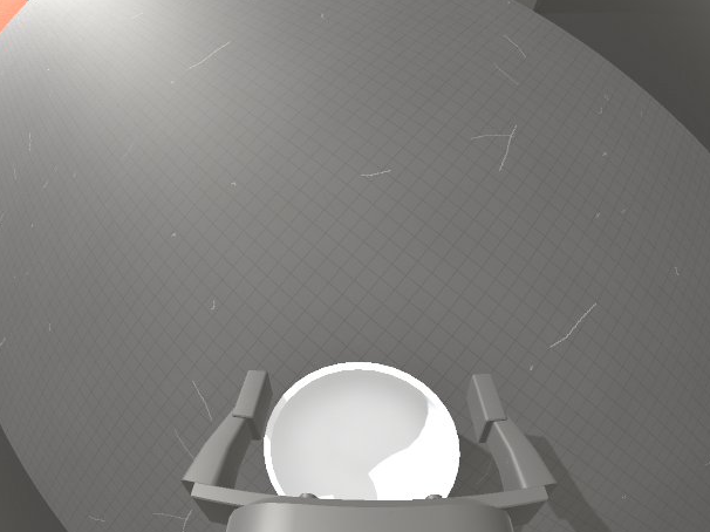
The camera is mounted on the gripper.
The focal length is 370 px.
Give the depth of the bowl near (361,436) relative to the camera. No need to be exact. Don't use digits.
six inches
Determine whether the surface at (607,192) is located at a distance greater than 20 inches from the camera. (Y/N)
N
Check whether the distance from the camera to the surface at (245,94) is below 20 inches. (Y/N)
Y
